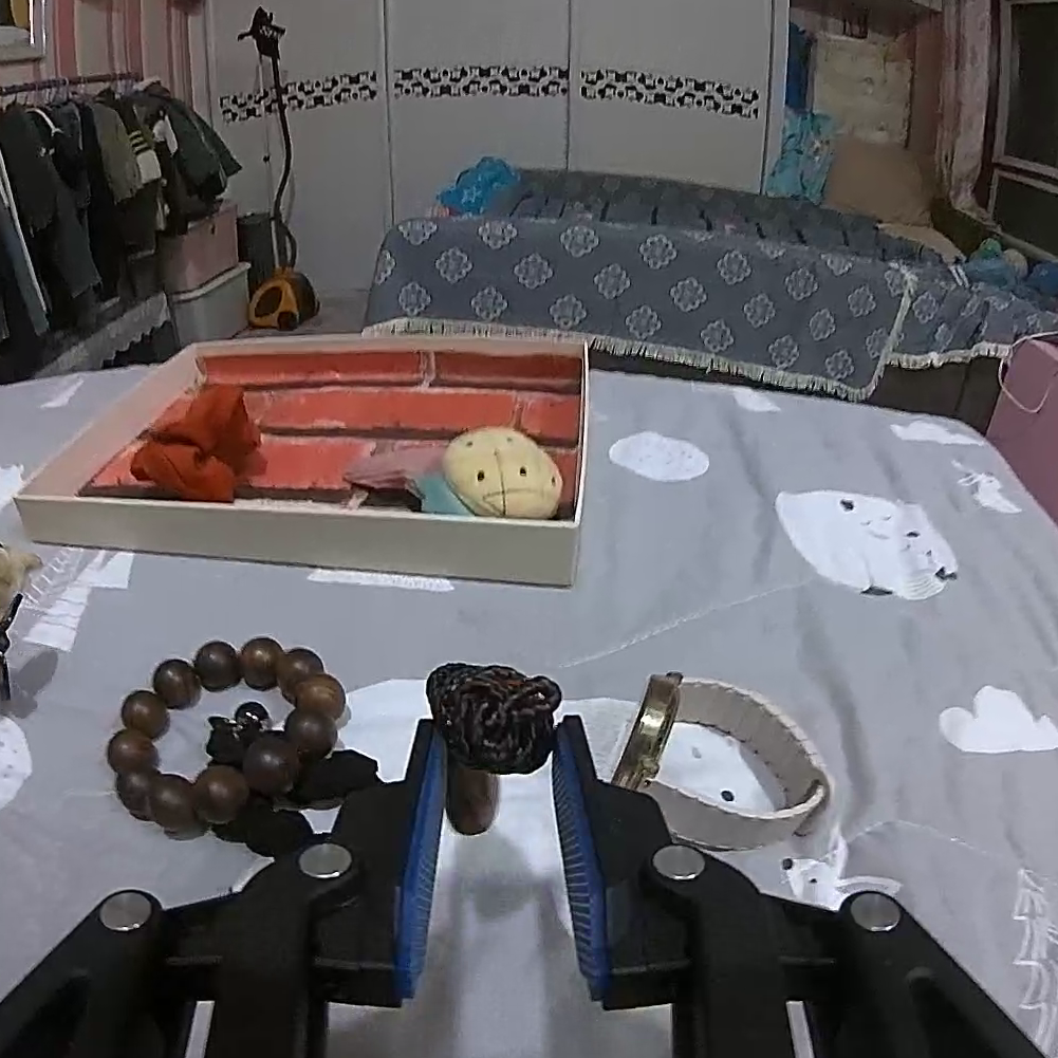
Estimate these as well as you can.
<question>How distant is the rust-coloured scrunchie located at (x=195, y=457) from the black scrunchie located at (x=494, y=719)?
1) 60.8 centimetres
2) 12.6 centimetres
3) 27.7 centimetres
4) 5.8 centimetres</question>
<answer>3</answer>
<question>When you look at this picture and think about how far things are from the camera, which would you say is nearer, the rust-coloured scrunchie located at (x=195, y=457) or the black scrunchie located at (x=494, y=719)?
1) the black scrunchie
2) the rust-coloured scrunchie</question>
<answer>1</answer>
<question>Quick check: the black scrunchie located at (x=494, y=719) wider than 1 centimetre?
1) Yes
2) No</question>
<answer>1</answer>
